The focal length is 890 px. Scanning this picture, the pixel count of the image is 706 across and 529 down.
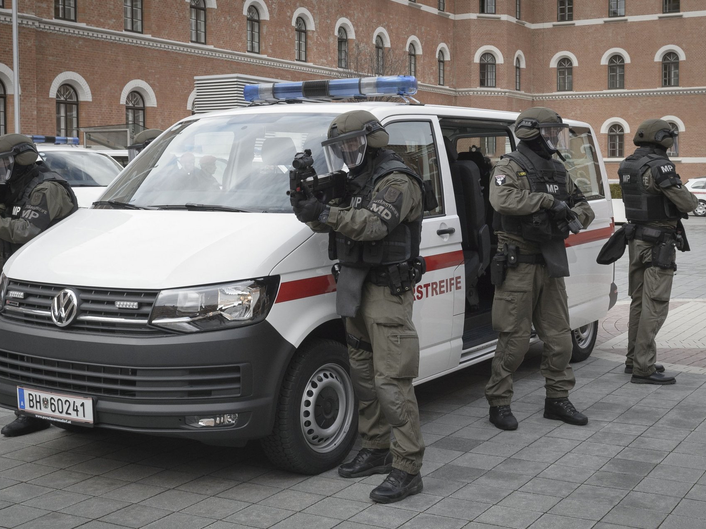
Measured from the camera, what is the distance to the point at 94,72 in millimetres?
27404

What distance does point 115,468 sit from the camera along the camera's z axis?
5006mm

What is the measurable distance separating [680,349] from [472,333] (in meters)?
3.06

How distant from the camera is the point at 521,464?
5.04 meters

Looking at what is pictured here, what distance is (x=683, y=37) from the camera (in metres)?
45.6

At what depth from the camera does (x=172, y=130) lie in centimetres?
604

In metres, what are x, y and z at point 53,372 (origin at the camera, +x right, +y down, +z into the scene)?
(-1.54, 0.56, 4.53)

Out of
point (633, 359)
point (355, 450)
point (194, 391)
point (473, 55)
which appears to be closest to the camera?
point (194, 391)

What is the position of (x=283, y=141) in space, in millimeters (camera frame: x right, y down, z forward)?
(-420, -745, 5345)

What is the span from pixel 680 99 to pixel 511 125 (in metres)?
42.6

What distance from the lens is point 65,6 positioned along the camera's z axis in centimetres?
2652

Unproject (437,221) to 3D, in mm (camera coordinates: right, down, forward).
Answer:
(538, -275, 5631)

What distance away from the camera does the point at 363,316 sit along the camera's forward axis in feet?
15.2

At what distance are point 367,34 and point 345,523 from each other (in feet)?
122

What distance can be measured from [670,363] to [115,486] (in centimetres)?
514

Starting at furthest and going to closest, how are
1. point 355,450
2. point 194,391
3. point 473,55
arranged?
point 473,55 → point 355,450 → point 194,391

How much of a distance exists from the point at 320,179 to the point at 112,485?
197cm

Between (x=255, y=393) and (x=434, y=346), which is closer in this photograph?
(x=255, y=393)

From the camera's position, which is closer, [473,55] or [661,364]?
[661,364]

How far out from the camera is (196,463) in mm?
5091

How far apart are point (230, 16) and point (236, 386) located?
29812 mm

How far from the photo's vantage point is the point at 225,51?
105ft
